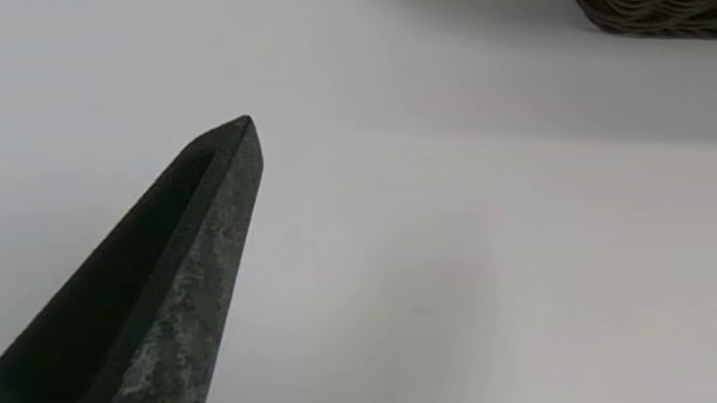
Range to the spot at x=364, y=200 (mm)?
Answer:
300 mm
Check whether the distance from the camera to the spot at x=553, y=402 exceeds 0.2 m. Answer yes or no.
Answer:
Yes
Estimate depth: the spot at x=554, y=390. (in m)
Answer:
0.256 m
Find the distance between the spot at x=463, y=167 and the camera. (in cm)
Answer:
30.0 cm
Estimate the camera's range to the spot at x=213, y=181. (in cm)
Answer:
10.9 cm
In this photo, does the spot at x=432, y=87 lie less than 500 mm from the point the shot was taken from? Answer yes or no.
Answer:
Yes
